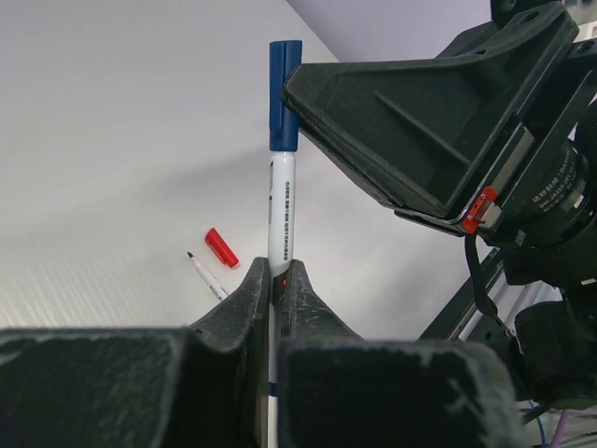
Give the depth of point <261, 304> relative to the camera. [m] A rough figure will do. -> The estimated depth of point <261, 304> from the camera is 0.10 m.
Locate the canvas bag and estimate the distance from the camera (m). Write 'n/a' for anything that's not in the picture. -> n/a
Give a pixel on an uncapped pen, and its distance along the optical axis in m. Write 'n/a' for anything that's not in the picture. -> <207, 277>, 0.33 m
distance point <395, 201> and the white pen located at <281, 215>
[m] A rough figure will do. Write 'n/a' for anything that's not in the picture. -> Measured point to point, point <395, 201> and the white pen located at <281, 215> are 0.05 m apart.
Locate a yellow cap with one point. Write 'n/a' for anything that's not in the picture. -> n/a
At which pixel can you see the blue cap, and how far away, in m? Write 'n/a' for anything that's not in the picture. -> <278, 121>, 0.13 m
